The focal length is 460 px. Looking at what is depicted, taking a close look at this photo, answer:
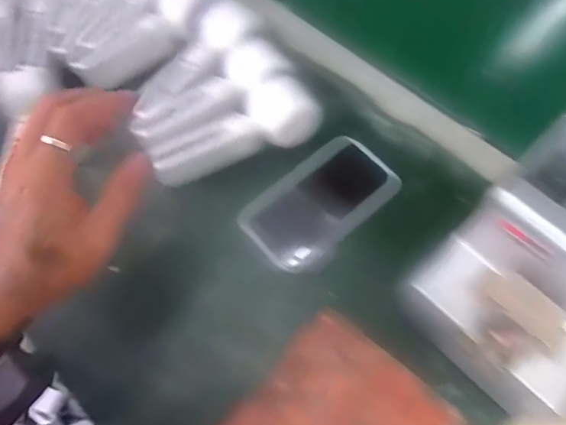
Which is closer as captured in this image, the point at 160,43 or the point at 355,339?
the point at 355,339

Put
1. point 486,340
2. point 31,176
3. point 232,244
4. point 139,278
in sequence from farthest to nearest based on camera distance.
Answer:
point 232,244, point 139,278, point 486,340, point 31,176

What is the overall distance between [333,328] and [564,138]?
0.206m

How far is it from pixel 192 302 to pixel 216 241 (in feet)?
0.237

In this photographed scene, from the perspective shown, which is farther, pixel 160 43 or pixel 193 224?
pixel 160 43

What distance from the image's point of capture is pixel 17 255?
283mm

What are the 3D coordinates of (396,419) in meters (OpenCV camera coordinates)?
(0.082, 0.149, 0.325)

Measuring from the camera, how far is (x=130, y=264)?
437 mm

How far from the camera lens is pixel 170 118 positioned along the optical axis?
0.444 metres

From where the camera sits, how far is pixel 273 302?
548mm

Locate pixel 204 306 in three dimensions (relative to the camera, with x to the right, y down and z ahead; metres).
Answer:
(-0.088, 0.106, 0.508)

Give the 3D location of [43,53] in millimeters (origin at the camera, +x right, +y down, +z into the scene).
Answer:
(-245, -162, 473)

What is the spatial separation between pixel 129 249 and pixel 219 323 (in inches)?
5.83

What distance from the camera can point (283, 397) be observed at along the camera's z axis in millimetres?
333

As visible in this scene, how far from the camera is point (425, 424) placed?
32.1cm

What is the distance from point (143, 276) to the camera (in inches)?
17.81

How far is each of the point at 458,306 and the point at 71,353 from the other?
1.104 ft

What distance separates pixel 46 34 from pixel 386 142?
363mm

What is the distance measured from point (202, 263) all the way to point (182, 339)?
0.088 metres

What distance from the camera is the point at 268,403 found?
1.085ft

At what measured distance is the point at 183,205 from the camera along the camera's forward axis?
1.489ft

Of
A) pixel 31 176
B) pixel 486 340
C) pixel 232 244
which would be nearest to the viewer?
pixel 31 176

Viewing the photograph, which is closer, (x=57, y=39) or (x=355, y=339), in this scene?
(x=355, y=339)
